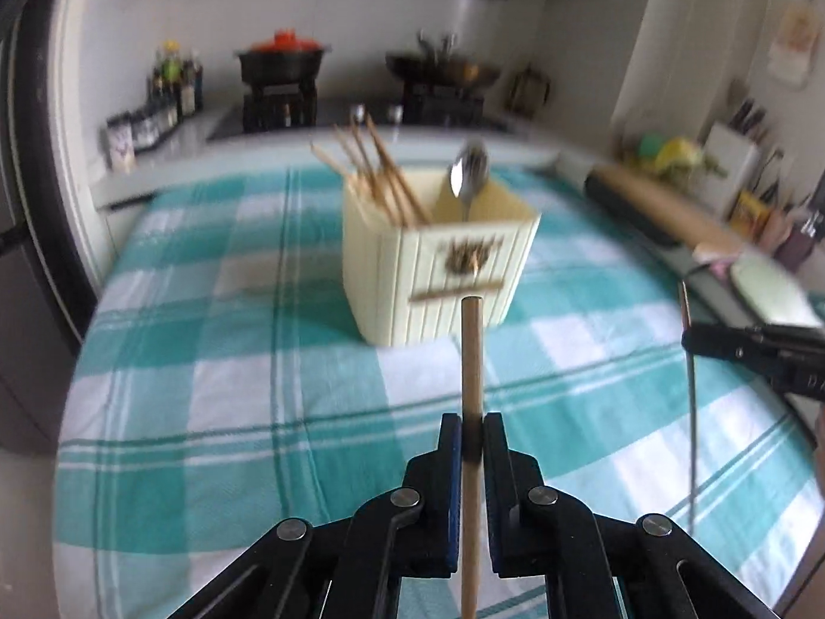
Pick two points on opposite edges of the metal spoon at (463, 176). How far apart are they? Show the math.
Physical size ≈ 4.0 cm
Edge pixels: (449, 170), (483, 186)
Size in pixels = √((483 - 449)² + (186 - 170)²) = 38 px
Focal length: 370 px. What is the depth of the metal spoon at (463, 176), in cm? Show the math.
Distance = focal length · physical size / size in pixels = 370 · 4.0 / 38 = 38.9 cm
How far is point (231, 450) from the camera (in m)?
0.23
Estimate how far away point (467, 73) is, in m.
0.74
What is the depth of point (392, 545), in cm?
6.5
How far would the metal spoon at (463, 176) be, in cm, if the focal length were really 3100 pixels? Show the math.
Distance = focal length · physical size / size in pixels = 3100 · 4.0 / 38 = 326.3 cm
